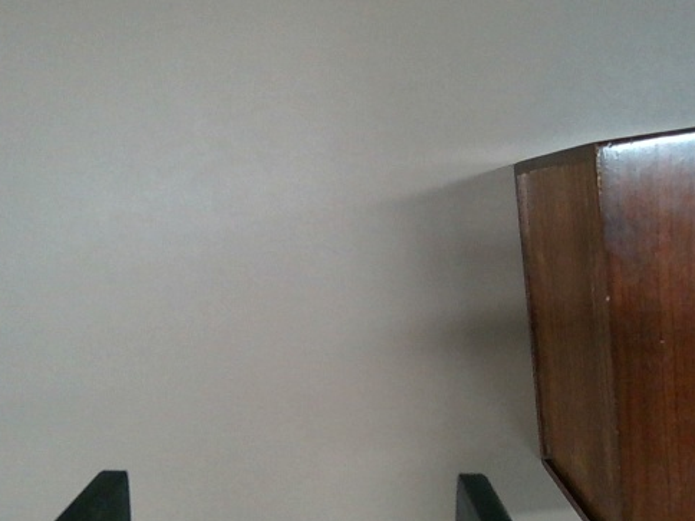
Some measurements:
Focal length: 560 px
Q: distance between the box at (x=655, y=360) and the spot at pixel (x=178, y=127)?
20.2 inches
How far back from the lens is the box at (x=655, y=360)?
16.4 inches
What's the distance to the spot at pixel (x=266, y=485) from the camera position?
25.8 inches
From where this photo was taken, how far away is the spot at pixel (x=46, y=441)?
25.8 inches
